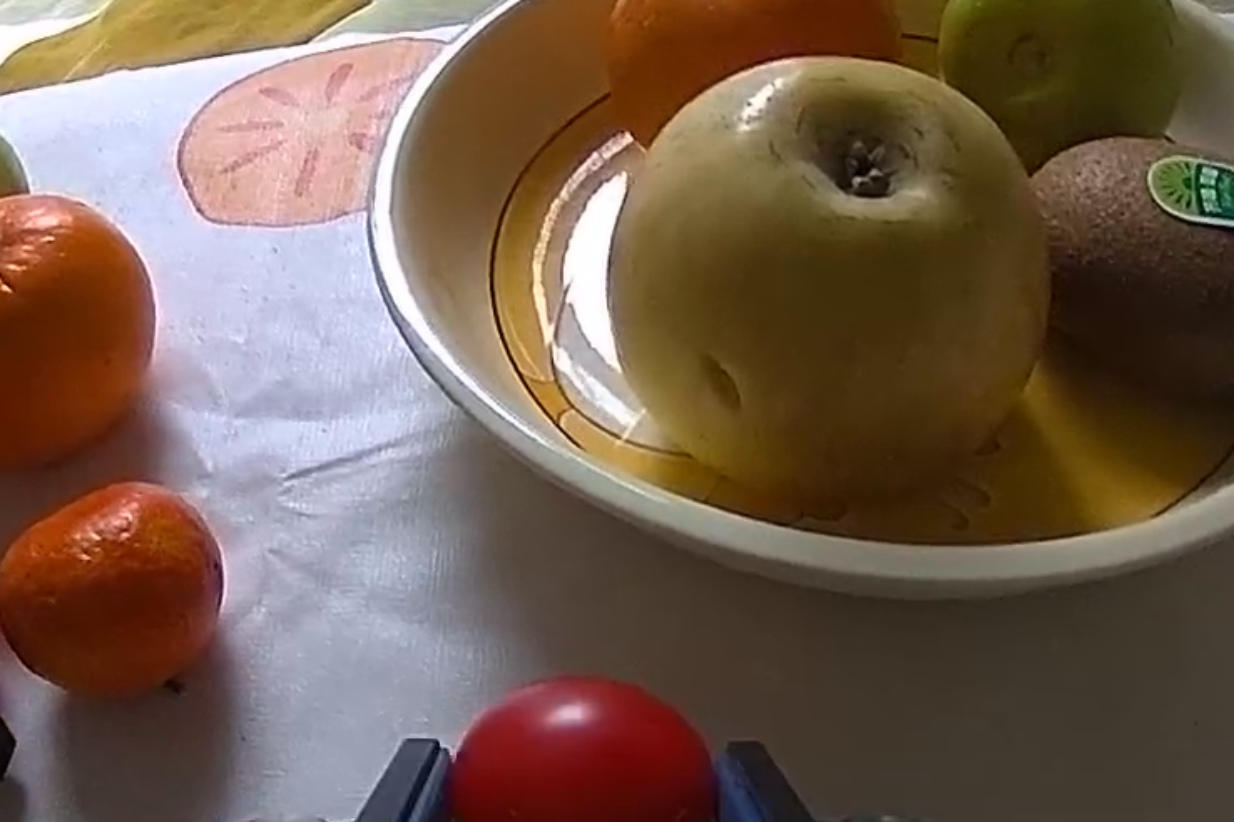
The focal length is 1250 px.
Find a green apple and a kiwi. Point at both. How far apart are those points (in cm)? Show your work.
Green apple: pixel (830, 251), depth ~ 17.1 cm
Kiwi: pixel (1193, 274), depth ~ 19.2 cm
Gap in the image plane ~ 7.0 cm
Depth gap = 19.2 - 17.1 = 2.1 cm
Distance = sqrt(gap in the image plane**2 + depth gap**2) = sqrt(7.0**2 + 2.1**2) = 7.3 cm
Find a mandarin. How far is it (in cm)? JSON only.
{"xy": [22, 319], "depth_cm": 21.8}
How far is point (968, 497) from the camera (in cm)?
20.8
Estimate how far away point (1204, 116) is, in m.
0.251
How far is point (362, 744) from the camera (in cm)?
19.7
